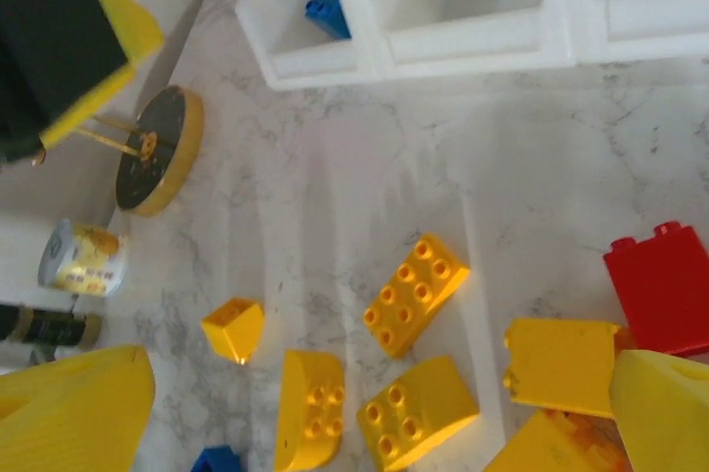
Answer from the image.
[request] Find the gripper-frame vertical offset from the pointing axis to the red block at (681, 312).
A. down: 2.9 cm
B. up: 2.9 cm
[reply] A.
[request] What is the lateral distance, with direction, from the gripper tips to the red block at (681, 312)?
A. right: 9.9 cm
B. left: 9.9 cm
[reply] A.
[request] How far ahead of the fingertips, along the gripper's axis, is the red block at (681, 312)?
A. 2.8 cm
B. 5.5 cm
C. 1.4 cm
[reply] B.
